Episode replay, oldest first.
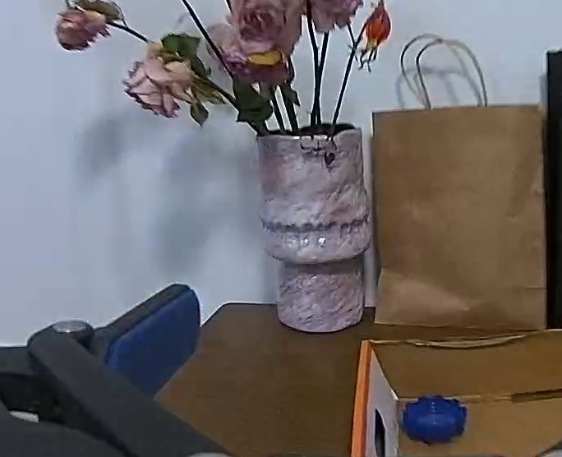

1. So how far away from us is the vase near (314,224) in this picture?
69.5 cm from the camera.
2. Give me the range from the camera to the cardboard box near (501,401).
Depth: 53.4 cm.
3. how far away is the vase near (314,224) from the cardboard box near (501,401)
Roughly 28.6 cm.
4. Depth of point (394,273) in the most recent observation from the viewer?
The camera is 75.2 cm from point (394,273) in the most recent observation.
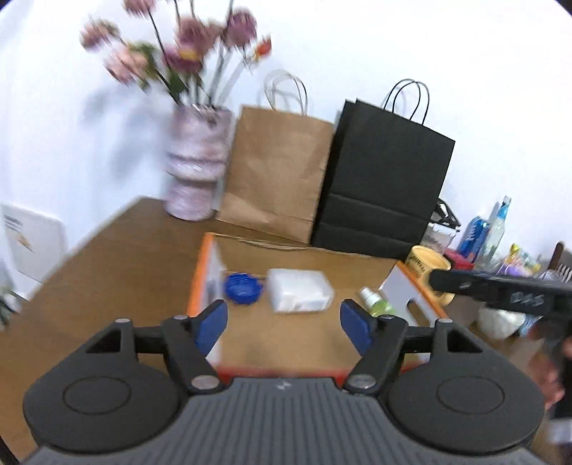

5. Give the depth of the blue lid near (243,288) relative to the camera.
The camera is 36.5 cm from the blue lid near (243,288).
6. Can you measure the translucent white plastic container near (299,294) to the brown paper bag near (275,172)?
~29.2 cm
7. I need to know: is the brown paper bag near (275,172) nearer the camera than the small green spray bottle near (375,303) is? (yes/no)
No
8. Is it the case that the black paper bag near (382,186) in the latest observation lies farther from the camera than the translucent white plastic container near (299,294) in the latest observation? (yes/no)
Yes
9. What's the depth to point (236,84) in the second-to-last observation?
About 68.7 cm.
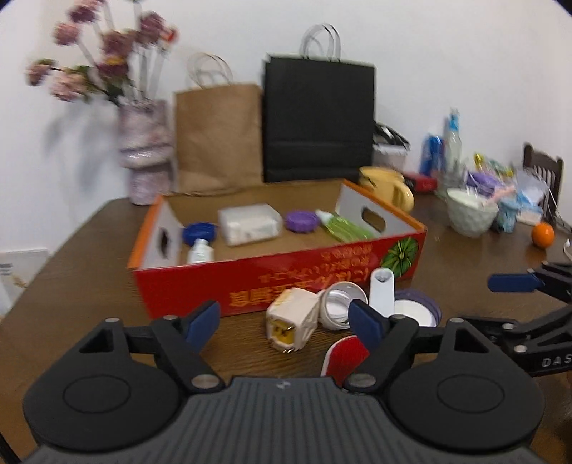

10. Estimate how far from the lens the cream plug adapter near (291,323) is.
The depth is 21.0 cm.
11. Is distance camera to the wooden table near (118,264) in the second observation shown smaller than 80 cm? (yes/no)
Yes
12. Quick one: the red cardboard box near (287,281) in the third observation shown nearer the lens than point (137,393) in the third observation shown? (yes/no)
No
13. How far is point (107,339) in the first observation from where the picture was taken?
Its depth is about 11.5 cm.
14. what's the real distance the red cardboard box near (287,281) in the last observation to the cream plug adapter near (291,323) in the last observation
Approximately 5.8 cm.
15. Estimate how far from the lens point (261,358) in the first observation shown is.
Somewhere near 68.6 cm.
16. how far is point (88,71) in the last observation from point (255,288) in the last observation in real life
59.2 cm
